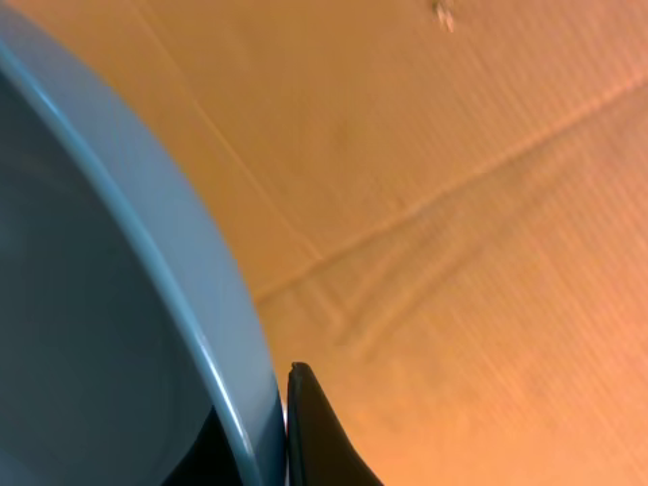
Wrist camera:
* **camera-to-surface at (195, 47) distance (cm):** 35.4
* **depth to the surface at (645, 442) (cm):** 39.2
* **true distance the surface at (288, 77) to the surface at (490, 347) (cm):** 28.4
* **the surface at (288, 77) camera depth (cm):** 34.4
